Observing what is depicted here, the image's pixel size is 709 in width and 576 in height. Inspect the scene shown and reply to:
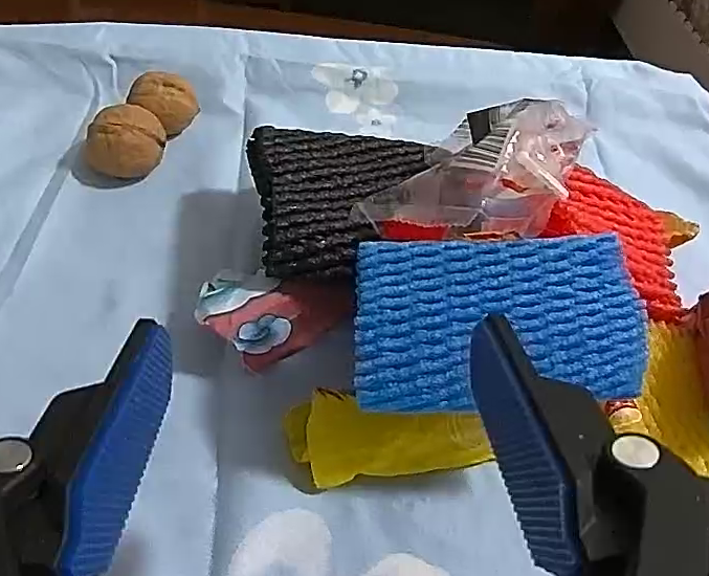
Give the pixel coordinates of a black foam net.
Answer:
(320, 192)

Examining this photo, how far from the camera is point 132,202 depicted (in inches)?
11.30

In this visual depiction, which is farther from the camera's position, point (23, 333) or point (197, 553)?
point (23, 333)

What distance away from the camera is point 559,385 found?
0.099 metres

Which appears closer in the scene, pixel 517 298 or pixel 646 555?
pixel 646 555

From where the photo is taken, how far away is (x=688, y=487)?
0.245 ft

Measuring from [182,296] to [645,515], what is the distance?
0.217 m

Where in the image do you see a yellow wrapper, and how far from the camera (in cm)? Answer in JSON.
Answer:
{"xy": [381, 434], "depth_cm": 20.9}

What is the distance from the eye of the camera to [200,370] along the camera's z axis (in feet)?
0.784

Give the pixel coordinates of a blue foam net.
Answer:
[497, 279]

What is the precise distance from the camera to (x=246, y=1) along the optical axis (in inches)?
53.93

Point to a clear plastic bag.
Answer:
(487, 171)

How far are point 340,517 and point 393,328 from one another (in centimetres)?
7.2

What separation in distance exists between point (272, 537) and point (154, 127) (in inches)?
7.58

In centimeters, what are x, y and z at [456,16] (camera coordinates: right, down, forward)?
(23.2, -59.6, 133.4)

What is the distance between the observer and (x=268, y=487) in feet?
0.703

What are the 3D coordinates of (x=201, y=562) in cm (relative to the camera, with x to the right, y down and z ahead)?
(-4.7, 9.1, 19.3)

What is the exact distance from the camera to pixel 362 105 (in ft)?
1.145

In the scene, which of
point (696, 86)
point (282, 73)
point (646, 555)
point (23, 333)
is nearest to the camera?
point (646, 555)

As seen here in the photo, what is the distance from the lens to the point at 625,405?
234 mm

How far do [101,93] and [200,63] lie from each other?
0.059 m
